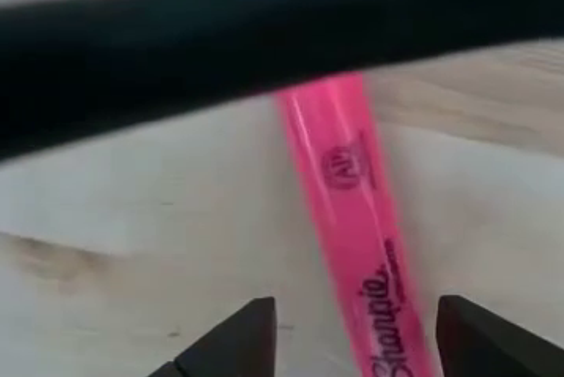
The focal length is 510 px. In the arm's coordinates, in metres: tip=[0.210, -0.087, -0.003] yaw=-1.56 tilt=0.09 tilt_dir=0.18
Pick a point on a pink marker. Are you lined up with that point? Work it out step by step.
Pink marker: at (350, 215)
Going straight down, the gripper lands at: (362, 322)
Gap right in the picture ≈ -0.003 m
Gap up in the picture ≈ 0.023 m
Picture right, in the arm's axes = (cos(yaw), sin(yaw)) = (cos(-1.56), sin(-1.56)) = (0.011, -1.000)
Picture up, in the arm's axes = (-sin(yaw), cos(yaw)) = (1.000, 0.011)
Move = gap right × picture right + gap up × picture up = -0.003 × (0.011, -1.000) + 0.023 × (1.000, 0.011) = (0.023, 0.003) m
Target = tip + move = (0.210, -0.087) + (0.023, 0.003) = (0.233, -0.084) m
Distance to move = √(0.023² + 0.003²) = 0.023 m
Lined up (within 0.02 m)? 0.023 ≥ 0.02, so no
